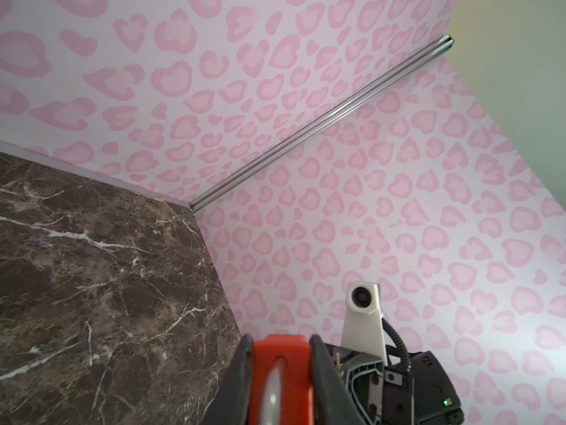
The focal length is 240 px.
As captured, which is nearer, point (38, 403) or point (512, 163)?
point (38, 403)

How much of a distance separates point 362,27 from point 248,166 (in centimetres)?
46.9

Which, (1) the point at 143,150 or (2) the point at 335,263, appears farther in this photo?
(2) the point at 335,263

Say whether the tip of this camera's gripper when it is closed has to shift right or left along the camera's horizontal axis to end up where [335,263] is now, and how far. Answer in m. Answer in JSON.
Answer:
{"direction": "right", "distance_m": 0.165}

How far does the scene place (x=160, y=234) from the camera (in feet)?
1.875

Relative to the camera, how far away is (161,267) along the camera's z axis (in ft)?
1.710

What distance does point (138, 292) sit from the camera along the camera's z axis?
43.6cm

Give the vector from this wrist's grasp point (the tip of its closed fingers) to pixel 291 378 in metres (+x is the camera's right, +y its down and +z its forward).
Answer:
(0.005, 0.000, -0.016)

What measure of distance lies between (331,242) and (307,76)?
17.52 inches

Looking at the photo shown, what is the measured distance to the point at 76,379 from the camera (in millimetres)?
289

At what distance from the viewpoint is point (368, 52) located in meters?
0.633

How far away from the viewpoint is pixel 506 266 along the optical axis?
0.655 metres

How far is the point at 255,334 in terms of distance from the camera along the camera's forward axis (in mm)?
763

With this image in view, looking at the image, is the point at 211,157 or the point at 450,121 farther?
the point at 450,121

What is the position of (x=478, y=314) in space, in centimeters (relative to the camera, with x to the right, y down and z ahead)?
(52.9, 25.8, 65.2)

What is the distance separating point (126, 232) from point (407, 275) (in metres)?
0.727

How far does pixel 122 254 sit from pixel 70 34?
32.2cm

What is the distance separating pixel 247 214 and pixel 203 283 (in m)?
0.267

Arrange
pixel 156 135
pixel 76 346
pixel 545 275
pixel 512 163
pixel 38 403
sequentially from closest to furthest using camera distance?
pixel 38 403
pixel 76 346
pixel 156 135
pixel 545 275
pixel 512 163

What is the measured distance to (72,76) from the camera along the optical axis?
0.339m

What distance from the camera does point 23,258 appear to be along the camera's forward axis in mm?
298

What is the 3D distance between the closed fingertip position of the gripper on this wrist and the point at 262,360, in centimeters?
1.5

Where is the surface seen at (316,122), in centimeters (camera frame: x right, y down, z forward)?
(10.7, -27.7, 77.9)

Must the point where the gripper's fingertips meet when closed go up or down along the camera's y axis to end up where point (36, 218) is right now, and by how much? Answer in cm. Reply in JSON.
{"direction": "up", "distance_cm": 4.3}

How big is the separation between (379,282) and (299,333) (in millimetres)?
285

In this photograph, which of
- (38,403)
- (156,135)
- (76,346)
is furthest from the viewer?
(156,135)

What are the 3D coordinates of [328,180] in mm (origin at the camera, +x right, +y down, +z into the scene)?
(146, -98, 779)
